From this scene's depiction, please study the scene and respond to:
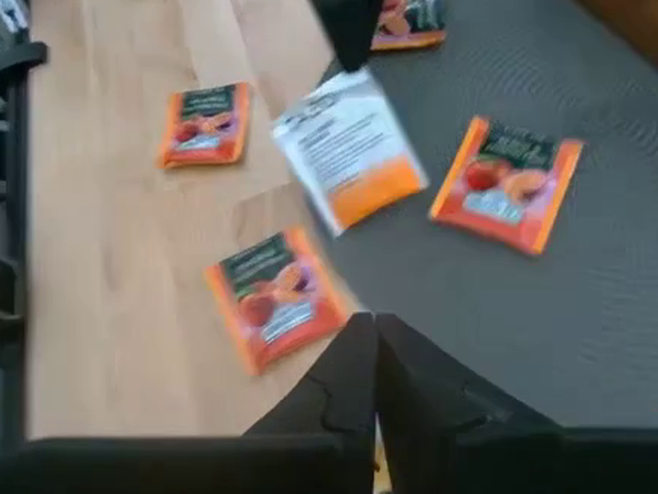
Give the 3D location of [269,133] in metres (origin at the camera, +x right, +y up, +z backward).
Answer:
(-0.042, 0.081, -0.352)

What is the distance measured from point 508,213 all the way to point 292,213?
13.0 cm

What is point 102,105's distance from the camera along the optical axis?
1.333 feet

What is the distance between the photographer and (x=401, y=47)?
1.167 ft

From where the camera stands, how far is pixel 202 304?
0.299m

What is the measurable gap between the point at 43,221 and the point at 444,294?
0.959 feet

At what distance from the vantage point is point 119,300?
0.314 m

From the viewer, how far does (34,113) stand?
1.386 feet

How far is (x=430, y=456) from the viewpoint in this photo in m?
0.068

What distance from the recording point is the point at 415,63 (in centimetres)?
35.0

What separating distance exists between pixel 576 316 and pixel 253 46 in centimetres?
31.2

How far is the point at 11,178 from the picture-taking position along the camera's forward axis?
0.389 metres

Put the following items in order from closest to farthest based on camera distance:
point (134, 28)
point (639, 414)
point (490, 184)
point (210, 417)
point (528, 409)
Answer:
point (528, 409) → point (639, 414) → point (210, 417) → point (490, 184) → point (134, 28)

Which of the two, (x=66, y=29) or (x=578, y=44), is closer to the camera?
(x=578, y=44)

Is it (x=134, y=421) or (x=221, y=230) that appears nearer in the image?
(x=134, y=421)

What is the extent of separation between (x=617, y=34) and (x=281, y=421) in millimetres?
368

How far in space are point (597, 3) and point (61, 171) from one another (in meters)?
0.408

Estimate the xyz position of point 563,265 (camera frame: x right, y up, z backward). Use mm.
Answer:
(124, -10, -261)

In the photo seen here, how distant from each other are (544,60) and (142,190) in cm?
29.2

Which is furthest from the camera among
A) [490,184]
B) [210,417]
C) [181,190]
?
[181,190]

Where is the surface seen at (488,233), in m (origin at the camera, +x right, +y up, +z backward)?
(0.089, 0.008, -0.275)

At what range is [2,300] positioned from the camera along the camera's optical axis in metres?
0.305

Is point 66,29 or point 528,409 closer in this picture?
point 528,409
